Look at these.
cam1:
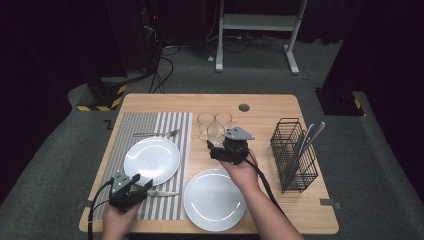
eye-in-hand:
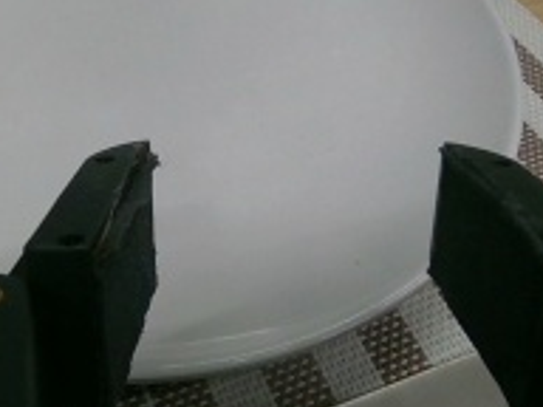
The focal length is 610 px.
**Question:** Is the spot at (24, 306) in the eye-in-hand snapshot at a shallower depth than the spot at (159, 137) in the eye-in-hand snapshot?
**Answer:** yes

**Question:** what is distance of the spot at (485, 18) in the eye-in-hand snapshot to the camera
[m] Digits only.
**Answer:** 0.180

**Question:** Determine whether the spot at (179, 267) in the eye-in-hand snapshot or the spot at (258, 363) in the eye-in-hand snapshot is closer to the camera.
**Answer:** spot at (258, 363) in the eye-in-hand snapshot

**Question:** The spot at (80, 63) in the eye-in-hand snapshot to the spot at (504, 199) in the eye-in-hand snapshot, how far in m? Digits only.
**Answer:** 0.126

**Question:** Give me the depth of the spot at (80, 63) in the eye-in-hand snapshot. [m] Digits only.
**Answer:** 0.167

